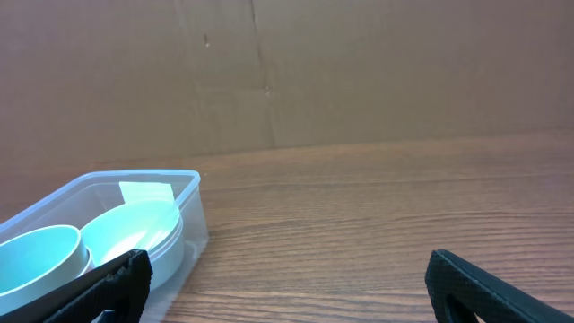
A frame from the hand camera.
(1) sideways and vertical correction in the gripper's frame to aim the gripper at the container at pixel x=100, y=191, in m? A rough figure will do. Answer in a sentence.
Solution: Aligning the claw with the container at pixel x=100, y=191 in the gripper's own frame takes 0.26 m to the left and 0.13 m down.
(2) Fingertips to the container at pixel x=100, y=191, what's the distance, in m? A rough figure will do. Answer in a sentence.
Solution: The gap between the jaw tips and the container at pixel x=100, y=191 is about 0.40 m.
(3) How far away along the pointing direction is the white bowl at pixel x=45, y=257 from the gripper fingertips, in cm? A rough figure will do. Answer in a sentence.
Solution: Counting only the direction the gripper points, the white bowl at pixel x=45, y=257 is ahead of the jaw tips by 12 cm.
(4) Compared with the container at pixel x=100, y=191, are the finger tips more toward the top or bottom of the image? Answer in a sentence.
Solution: The finger tips are closer to the bottom edge than the container at pixel x=100, y=191.
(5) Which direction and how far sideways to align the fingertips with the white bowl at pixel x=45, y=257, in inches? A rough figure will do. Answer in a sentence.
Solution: To line the gripper up with the white bowl at pixel x=45, y=257, it needs to move 8 in to the left.
